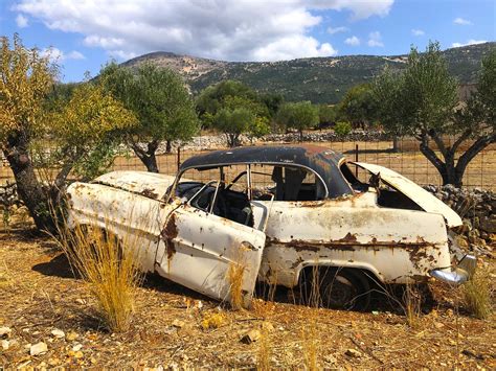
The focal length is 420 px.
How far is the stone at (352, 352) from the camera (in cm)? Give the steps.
Edge pixels: (344, 351), (362, 355)
Real span ≈ 13.9 cm
Apparent span = √((362 - 344)² + (355 - 351)²) = 18 px
Distance = focal length · real span / apparent span = 420 · 13.9 / 18 = 324.3 cm
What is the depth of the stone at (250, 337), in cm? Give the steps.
Edge pixels: (240, 341), (260, 332)
Real span ≈ 18.9 cm
Apparent span = √((260 - 240)² + (341 - 332)²) = 22 px
Distance = focal length · real span / apparent span = 420 · 18.9 / 22 = 360.8 cm
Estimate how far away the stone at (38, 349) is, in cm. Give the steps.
Edge pixels: (29, 351), (47, 346)
Real span ≈ 15.2 cm
Apparent span = √((47 - 29)² + (351 - 346)²) = 19 px
Distance = focal length · real span / apparent span = 420 · 15.2 / 19 = 336.0 cm
